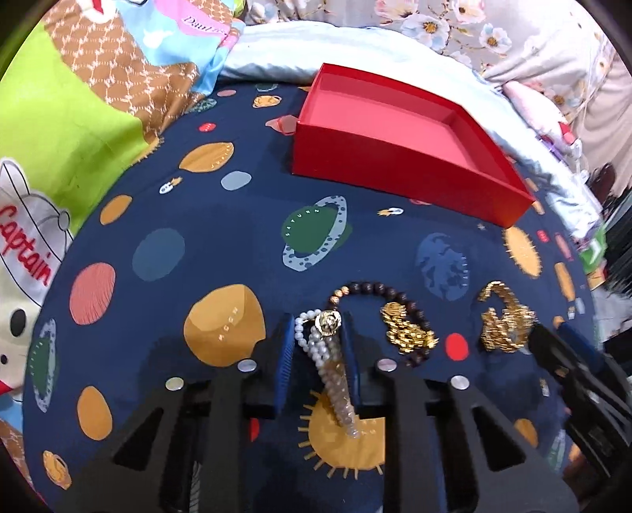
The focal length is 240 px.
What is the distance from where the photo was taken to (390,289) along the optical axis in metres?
0.147

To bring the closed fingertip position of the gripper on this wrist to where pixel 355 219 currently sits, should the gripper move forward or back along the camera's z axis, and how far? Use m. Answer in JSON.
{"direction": "forward", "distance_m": 0.044}

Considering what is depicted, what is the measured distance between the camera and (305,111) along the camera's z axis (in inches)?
6.82

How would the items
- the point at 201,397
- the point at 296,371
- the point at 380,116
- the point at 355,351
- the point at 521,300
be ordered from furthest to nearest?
1. the point at 380,116
2. the point at 521,300
3. the point at 296,371
4. the point at 355,351
5. the point at 201,397

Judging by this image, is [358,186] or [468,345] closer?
[468,345]

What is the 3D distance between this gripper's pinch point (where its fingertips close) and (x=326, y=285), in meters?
0.023

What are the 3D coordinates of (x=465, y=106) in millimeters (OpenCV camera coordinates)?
(298, -299, 348)

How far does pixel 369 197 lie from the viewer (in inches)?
7.46

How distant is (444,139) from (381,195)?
206mm

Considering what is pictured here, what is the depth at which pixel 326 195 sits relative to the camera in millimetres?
183

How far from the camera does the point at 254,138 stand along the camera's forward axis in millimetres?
218

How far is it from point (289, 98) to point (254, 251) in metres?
0.259

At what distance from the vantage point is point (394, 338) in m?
0.132

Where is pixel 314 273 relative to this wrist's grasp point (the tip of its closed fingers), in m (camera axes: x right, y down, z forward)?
(-0.001, -0.024, 0.016)

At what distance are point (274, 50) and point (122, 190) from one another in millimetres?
375

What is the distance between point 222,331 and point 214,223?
0.075 m

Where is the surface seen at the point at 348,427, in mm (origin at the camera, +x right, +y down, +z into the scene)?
(17, 87, 101)

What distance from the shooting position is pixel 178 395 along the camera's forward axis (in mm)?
58

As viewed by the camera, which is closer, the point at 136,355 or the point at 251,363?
the point at 251,363

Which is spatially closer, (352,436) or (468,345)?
(352,436)

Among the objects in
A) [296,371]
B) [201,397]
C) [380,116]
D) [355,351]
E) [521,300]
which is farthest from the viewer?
[380,116]

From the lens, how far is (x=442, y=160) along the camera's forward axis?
158 millimetres

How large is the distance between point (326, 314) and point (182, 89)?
1.072 feet

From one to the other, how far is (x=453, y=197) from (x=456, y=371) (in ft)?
0.475

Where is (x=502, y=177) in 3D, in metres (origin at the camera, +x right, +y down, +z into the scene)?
(0.222, -0.095, 0.216)

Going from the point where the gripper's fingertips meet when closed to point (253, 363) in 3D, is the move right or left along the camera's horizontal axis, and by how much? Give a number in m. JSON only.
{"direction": "left", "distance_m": 0.021}

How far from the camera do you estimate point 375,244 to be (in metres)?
0.165
